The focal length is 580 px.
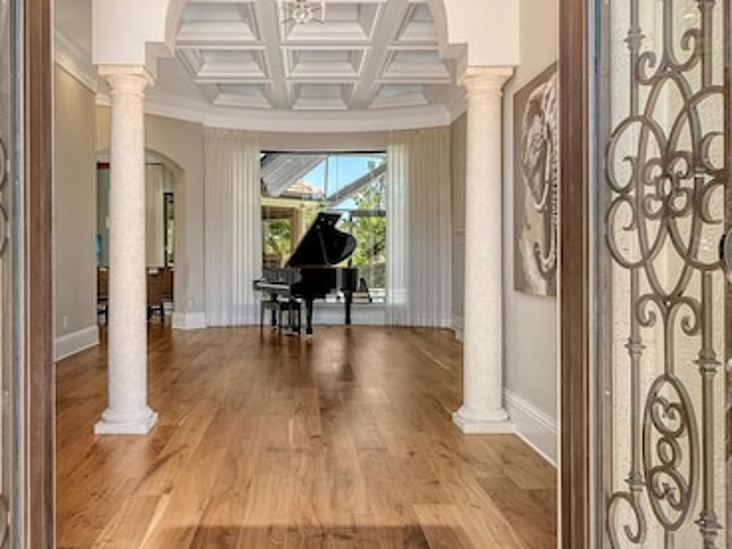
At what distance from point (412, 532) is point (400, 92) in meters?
6.76

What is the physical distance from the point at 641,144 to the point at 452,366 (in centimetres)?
434

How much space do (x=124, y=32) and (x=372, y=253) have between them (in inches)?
250

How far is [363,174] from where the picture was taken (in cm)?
939

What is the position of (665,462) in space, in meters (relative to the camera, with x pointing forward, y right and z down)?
(1.45, 0.70, 0.44)

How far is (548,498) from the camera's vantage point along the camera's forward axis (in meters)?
2.60

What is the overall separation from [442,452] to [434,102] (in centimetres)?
620

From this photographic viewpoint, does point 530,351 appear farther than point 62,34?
No

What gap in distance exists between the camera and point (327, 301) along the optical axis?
30.5ft

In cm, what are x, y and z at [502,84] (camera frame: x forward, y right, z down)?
(365, 81, -115)

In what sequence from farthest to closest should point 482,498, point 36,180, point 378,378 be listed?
point 378,378
point 482,498
point 36,180

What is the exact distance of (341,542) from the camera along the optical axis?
2082 millimetres

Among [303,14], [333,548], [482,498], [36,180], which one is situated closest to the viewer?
[36,180]

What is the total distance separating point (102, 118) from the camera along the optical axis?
23.4ft

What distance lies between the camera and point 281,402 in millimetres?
4120

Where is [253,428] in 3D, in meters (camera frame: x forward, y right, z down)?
(3.48, -0.69, 0.93)

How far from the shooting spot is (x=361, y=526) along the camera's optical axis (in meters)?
2.22

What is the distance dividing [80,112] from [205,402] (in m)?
3.90

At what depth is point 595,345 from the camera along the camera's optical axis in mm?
1577

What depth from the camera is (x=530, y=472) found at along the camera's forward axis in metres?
2.91

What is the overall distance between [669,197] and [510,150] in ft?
7.91

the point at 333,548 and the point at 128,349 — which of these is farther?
the point at 128,349

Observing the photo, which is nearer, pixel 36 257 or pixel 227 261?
pixel 36 257
